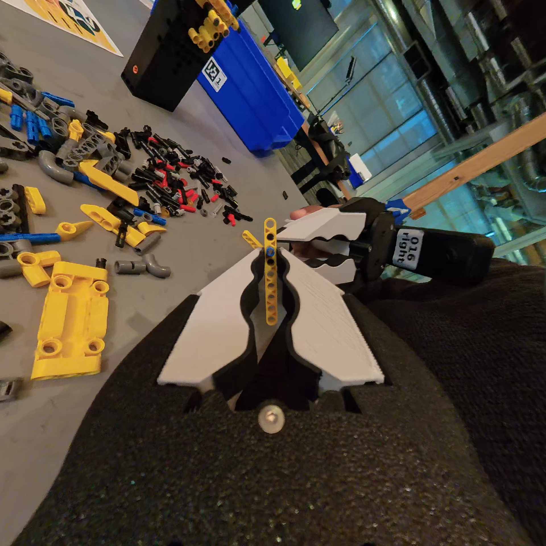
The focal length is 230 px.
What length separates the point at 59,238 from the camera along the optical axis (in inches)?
4.93

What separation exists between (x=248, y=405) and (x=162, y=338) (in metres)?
0.122

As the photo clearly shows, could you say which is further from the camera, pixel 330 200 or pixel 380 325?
pixel 330 200

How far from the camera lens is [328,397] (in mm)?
59

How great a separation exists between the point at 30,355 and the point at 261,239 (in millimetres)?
249

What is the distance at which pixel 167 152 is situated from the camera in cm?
23.4

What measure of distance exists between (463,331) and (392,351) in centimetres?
17.2

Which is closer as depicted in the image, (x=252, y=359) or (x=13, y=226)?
(x=252, y=359)

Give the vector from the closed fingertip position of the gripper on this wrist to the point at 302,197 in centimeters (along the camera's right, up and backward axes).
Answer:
(7.7, 18.7, -45.6)

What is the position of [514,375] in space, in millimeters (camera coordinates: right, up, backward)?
(158, -67, -150)

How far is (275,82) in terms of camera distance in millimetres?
545

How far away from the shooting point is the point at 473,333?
0.185m

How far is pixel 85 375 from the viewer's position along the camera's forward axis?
110 mm

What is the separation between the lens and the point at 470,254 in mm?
183

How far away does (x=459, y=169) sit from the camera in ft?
7.315

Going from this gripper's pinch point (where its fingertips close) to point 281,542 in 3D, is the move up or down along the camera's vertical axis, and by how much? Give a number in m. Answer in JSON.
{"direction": "down", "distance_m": 0.058}

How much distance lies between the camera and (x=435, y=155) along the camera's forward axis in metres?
4.676

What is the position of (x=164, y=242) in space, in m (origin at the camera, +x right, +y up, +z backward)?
(-0.088, 0.024, -0.184)

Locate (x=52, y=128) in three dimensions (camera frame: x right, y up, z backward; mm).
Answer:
(-144, 94, -149)

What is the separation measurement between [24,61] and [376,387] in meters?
0.294

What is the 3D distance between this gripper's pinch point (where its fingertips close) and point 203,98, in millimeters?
396

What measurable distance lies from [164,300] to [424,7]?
5.634 metres

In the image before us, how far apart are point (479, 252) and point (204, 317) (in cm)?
21.4

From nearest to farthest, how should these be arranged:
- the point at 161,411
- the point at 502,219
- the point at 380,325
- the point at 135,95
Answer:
the point at 161,411 → the point at 380,325 → the point at 135,95 → the point at 502,219

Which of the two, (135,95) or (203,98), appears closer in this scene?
(135,95)

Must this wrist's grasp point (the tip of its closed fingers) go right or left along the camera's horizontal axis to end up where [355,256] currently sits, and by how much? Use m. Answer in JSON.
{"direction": "right", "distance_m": 0.084}

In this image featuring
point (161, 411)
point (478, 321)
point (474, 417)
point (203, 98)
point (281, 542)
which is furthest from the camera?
point (203, 98)
